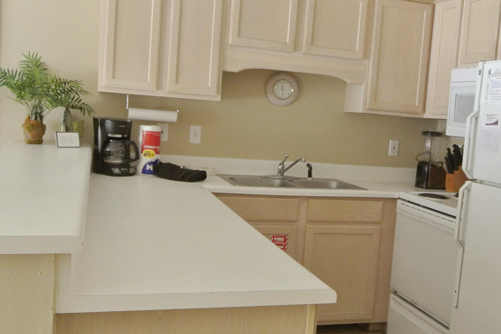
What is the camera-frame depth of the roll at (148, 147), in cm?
346.5
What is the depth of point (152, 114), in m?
3.409
